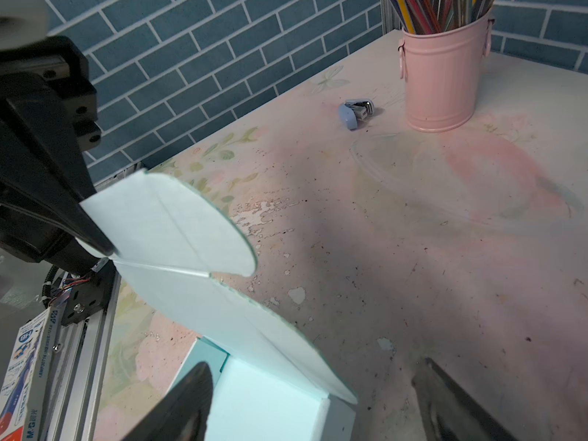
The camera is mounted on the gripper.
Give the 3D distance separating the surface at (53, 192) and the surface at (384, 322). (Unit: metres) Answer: Looks like 0.246 m.
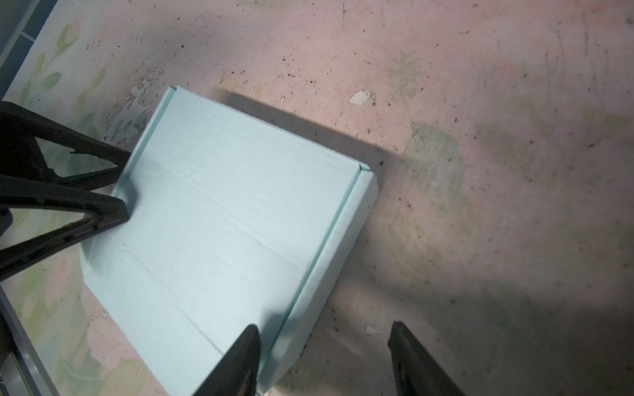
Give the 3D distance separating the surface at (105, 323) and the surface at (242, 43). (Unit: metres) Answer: Looks like 0.256 m.
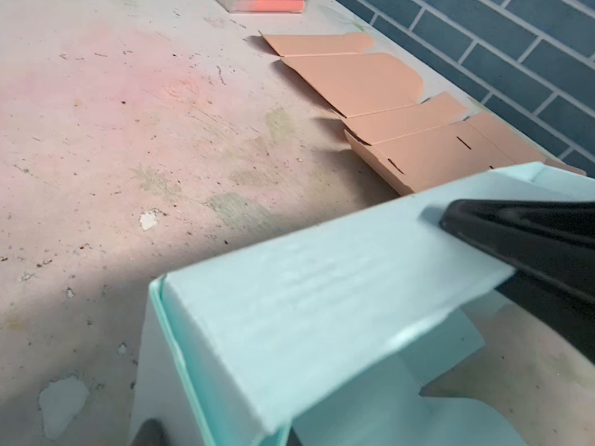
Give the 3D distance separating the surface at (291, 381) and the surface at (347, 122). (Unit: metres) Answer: Looks like 0.339 m.
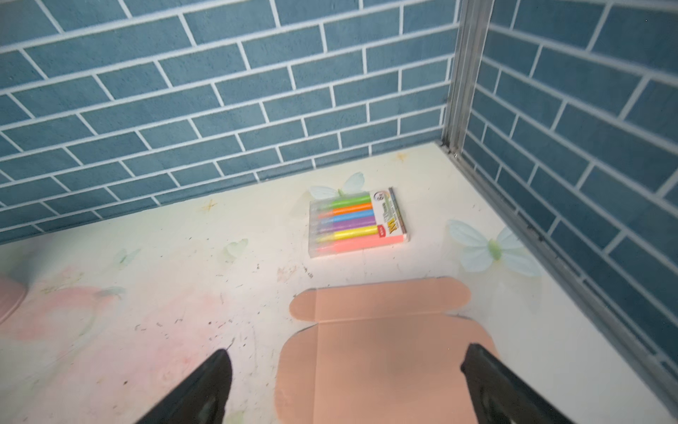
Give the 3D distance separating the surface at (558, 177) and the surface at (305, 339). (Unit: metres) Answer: Looks like 0.372 m.
